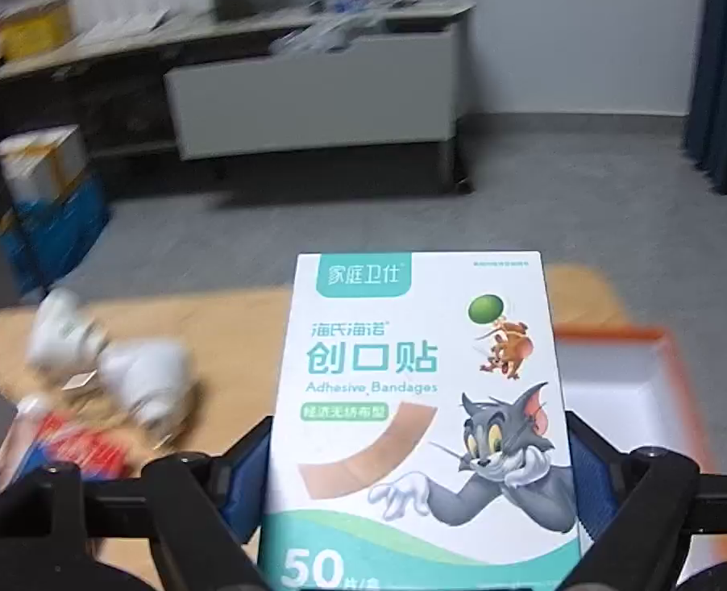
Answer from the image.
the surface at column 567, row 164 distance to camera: 5 feet
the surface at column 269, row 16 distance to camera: 4 feet
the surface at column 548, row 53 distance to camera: 5 feet
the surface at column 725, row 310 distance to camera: 3 feet
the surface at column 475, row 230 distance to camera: 4 feet
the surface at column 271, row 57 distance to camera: 4 feet
